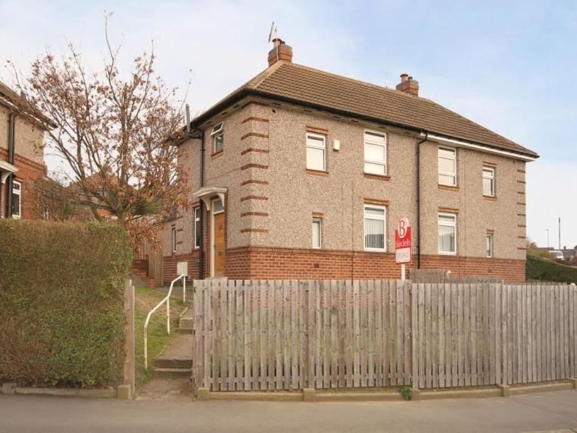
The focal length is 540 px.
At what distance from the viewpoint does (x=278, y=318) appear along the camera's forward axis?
25.0 feet

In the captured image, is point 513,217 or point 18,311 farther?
point 513,217

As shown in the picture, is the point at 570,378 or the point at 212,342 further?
the point at 570,378

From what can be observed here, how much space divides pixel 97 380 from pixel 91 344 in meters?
0.51

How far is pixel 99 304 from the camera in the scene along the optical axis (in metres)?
7.24

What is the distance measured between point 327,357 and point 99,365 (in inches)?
123

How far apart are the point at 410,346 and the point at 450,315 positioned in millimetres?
846

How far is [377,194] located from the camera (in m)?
17.4

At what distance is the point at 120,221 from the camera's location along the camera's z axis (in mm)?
13983

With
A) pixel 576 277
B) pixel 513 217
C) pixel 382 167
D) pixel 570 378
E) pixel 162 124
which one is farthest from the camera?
pixel 576 277

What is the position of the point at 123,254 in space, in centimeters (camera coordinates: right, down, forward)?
(-225, 52, 736)

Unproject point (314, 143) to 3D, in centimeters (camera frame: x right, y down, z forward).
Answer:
(79, -223, 1645)

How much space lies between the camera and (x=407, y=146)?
728 inches

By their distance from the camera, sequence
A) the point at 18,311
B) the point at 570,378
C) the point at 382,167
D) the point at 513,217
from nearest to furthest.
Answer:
the point at 18,311
the point at 570,378
the point at 382,167
the point at 513,217

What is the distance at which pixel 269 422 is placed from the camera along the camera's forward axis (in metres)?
6.38

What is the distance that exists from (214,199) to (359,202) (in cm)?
458

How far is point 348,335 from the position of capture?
7862mm

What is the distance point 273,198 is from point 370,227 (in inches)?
147

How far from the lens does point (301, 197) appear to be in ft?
51.7

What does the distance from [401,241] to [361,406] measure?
4378 mm

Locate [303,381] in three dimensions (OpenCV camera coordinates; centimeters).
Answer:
(21, 229, 754)

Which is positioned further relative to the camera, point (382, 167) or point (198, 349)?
point (382, 167)

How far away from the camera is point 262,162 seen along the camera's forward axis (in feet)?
49.8
